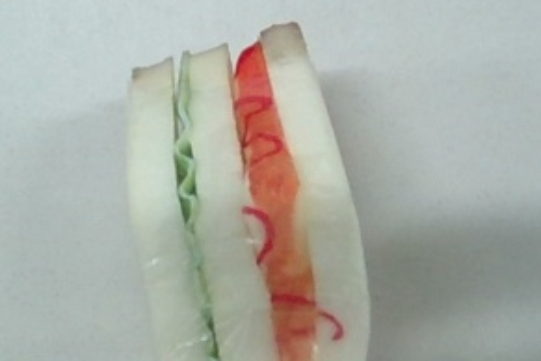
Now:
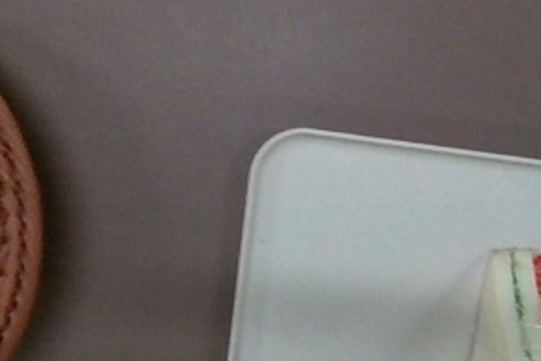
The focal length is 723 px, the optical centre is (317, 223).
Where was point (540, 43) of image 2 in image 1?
out of view
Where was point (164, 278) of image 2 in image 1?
out of view
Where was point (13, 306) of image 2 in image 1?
out of view
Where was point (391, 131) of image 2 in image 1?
out of view
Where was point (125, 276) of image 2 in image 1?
out of view
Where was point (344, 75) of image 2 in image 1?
out of view
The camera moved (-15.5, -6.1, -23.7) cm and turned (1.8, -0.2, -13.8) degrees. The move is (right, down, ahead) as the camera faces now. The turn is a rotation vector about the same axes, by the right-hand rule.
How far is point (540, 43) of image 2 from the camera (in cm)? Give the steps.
Match in image 1: out of view, so can't triangulate
Depth by eye ≈ 46.2 cm
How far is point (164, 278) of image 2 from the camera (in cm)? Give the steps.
Match in image 1: out of view, so can't triangulate
Depth by eye ≈ 47.7 cm
